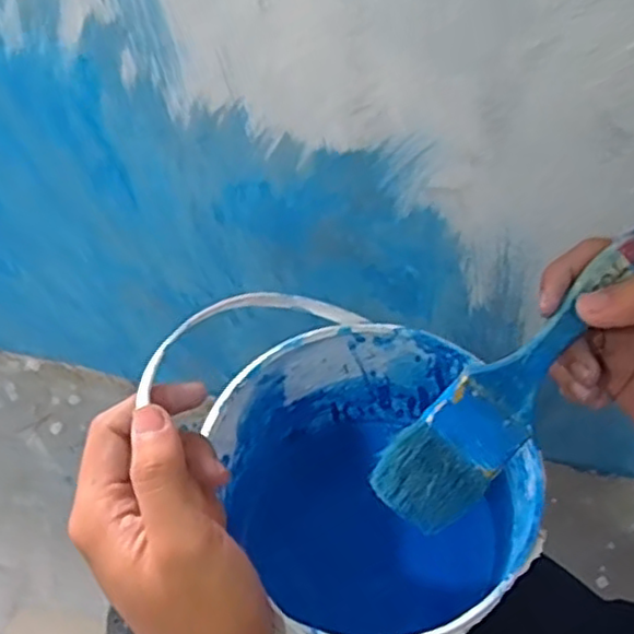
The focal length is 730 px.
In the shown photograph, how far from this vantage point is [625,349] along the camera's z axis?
14.73 inches

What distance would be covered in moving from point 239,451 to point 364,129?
11.04 inches

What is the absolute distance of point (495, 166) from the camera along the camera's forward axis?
581mm

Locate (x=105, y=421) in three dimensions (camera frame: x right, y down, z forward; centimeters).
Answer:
(-9.2, 4.8, 33.4)

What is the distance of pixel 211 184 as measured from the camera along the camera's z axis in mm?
711

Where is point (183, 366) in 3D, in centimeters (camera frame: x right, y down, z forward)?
(-18.7, 7.5, 107.2)

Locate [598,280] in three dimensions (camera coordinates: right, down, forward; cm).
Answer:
(13.4, -1.7, 34.0)

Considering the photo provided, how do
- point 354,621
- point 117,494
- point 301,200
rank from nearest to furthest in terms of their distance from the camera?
1. point 117,494
2. point 354,621
3. point 301,200

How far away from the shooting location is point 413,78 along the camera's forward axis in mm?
533

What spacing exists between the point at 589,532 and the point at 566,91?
2.345 ft

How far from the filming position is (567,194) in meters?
0.581

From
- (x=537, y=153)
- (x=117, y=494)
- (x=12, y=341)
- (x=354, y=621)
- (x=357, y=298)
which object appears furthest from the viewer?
(x=12, y=341)

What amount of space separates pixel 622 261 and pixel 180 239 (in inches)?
21.48

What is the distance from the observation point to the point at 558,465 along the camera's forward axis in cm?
105.2

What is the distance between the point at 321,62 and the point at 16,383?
0.889 metres

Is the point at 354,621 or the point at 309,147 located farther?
the point at 309,147

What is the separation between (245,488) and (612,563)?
0.708m

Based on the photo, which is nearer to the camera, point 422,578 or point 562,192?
point 422,578

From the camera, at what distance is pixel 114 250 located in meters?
0.881

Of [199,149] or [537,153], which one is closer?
[537,153]

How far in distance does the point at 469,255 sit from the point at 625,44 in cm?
25.2

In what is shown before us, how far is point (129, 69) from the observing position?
2.013ft

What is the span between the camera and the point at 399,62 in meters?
0.527
